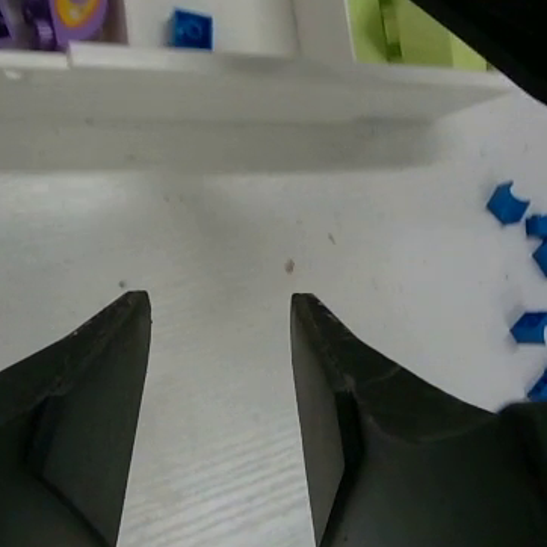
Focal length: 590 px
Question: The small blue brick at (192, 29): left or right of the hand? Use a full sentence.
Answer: Relative to the gripper, the small blue brick at (192, 29) is on the left.

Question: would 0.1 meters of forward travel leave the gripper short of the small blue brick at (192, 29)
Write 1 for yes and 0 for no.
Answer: 1

